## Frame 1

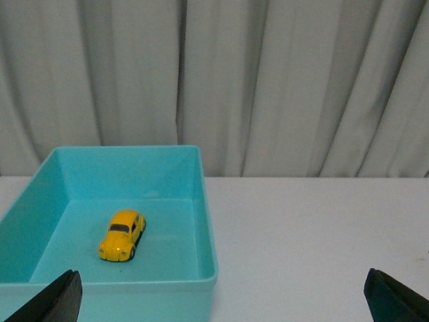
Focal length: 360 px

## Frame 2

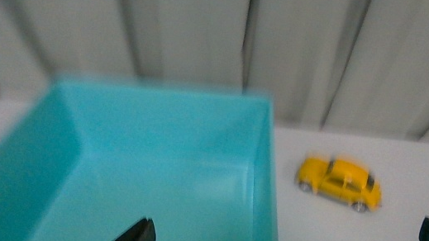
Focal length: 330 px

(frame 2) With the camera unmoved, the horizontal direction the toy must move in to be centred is left.
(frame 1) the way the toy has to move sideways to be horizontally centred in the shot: right.
